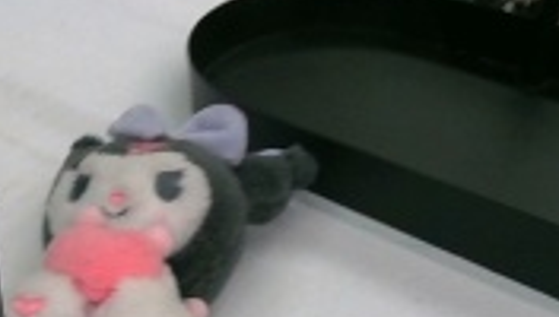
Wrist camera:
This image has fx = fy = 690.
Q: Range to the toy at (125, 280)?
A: Around 0.166 metres.
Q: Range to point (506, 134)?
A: Around 0.321 metres.
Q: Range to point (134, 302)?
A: Around 0.161 metres.
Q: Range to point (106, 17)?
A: Around 0.426 metres.
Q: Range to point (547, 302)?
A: Around 0.237 metres.
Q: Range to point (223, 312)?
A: Around 0.229 metres.
